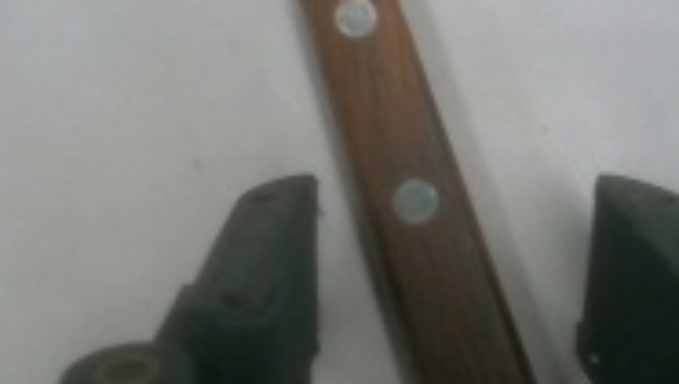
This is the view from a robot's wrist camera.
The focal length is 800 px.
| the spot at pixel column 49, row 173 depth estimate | 120 mm |
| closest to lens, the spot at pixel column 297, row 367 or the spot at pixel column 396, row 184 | the spot at pixel column 297, row 367 |
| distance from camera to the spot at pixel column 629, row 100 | 113 mm |
